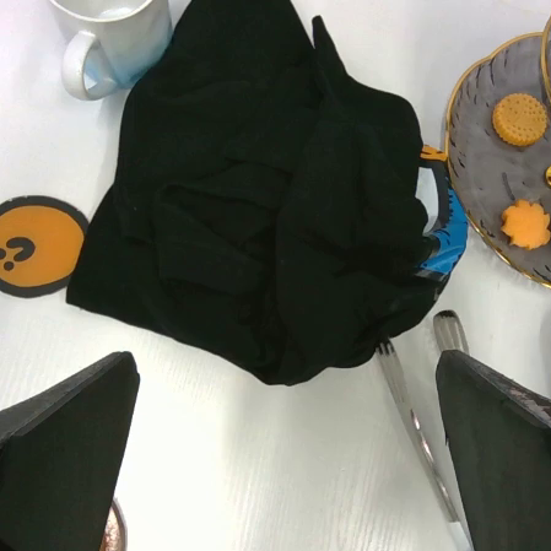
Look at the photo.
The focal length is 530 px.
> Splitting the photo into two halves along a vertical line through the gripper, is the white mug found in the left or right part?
left
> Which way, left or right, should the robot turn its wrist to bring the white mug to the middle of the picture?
left
